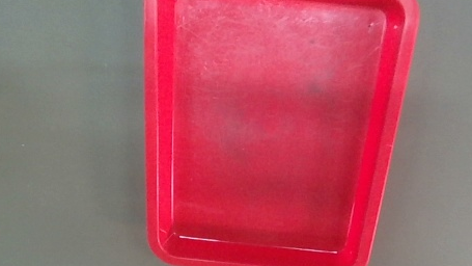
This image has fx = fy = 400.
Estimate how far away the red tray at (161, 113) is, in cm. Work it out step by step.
Physical size ≈ 26.5 cm
Opposite edges: (146, 110), (395, 134)
Size in the image = √((395 - 146)² + (134 - 110)²) = 250 px
Depth = focal length · physical size / size in the image = 400 · 26.5 / 250 = 42.4 cm
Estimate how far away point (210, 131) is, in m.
0.456
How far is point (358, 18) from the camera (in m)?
0.407
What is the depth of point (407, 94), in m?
0.432
